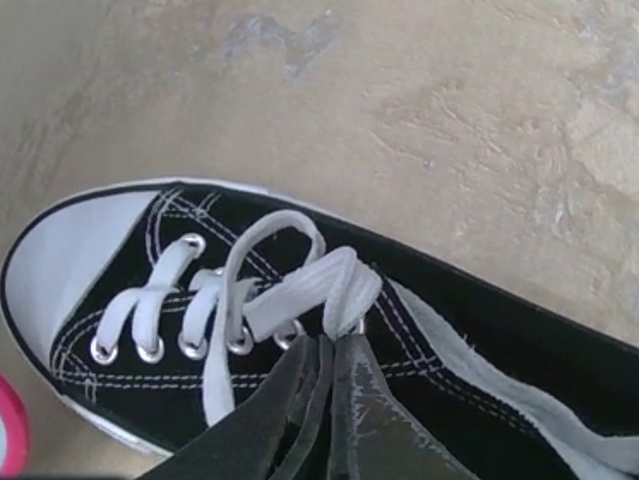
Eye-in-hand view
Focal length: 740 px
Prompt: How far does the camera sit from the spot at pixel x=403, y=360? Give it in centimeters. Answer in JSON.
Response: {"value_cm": 17.4}

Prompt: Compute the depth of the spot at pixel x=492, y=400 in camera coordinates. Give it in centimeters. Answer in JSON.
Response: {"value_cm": 16.6}

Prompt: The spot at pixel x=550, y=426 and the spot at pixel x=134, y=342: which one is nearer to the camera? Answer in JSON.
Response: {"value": "spot at pixel x=550, y=426"}

